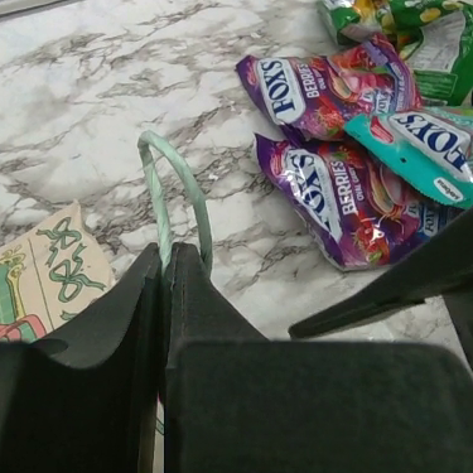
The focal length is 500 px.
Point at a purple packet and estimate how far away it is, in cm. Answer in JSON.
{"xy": [309, 95], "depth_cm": 43.8}
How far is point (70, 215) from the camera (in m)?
0.417
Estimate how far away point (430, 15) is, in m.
0.458
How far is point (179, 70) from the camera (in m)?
0.520
